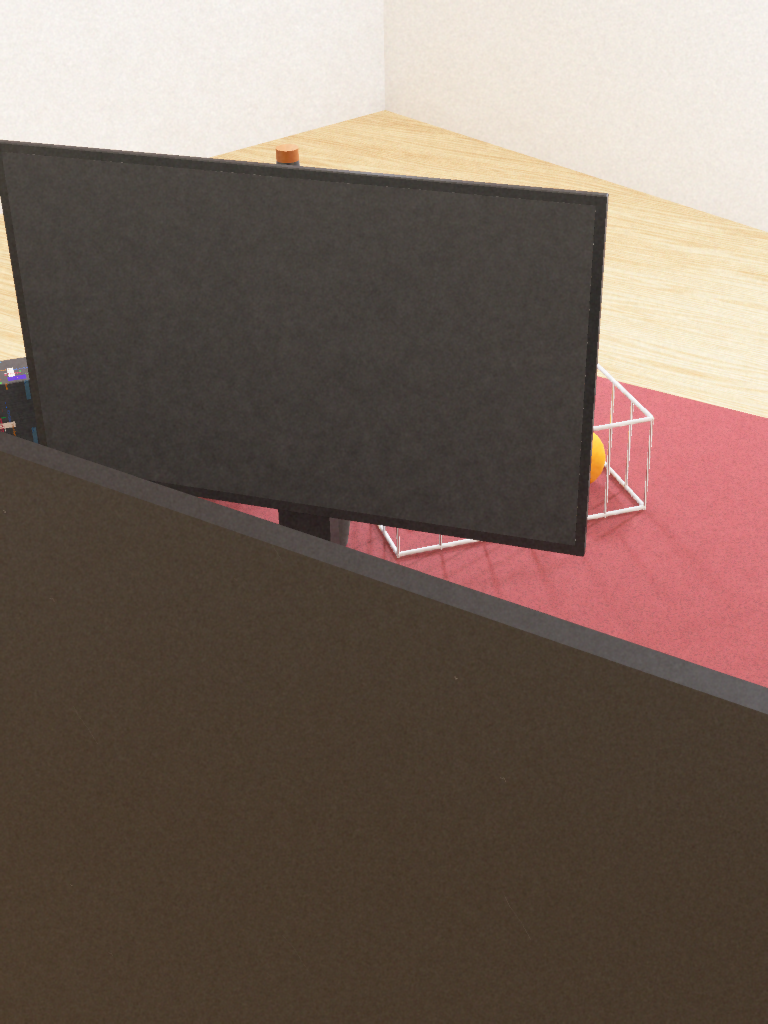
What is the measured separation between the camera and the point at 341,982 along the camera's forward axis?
40.77 inches

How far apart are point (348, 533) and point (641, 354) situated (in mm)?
2150

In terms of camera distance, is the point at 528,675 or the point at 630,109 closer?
the point at 528,675

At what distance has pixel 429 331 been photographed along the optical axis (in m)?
1.314

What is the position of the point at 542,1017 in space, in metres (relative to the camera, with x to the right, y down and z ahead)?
(0.100, 0.320, 0.931)

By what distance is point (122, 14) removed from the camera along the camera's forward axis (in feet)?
15.166

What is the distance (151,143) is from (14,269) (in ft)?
11.882

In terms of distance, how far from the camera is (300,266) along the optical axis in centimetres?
132.0

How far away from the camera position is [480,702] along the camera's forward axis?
831 millimetres

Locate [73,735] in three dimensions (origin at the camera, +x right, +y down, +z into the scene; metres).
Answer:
(-0.227, 0.164, 1.077)

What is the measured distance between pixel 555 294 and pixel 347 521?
48.6 cm

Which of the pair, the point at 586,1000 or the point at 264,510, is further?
the point at 264,510

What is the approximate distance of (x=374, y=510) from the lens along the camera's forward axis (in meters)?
1.432

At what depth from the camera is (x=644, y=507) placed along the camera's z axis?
1735mm

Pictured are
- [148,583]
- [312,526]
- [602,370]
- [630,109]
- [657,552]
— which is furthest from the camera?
[630,109]

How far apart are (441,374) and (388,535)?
0.392 metres

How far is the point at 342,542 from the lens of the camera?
1672 millimetres
